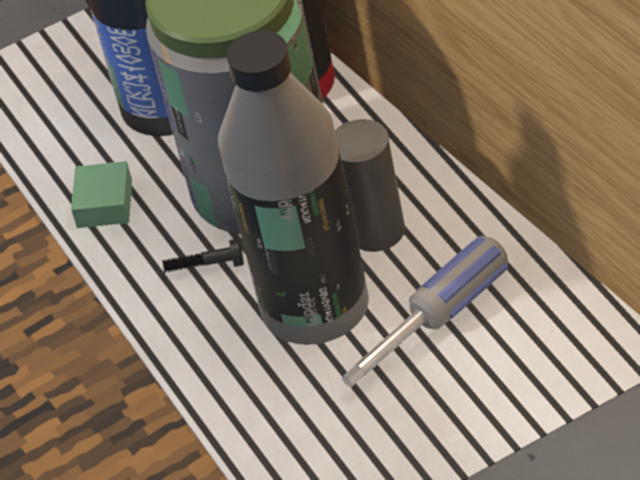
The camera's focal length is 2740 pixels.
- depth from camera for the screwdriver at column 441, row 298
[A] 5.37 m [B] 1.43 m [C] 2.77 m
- [B]
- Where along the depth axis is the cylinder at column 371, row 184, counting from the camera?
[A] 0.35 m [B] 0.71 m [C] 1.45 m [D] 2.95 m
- [C]
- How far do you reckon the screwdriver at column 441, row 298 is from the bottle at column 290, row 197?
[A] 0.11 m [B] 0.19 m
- [A]
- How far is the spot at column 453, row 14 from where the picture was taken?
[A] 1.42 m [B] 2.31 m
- [A]
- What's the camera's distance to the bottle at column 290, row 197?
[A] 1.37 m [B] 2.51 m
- [A]
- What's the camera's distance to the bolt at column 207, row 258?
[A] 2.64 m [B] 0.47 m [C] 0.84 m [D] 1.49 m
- [D]
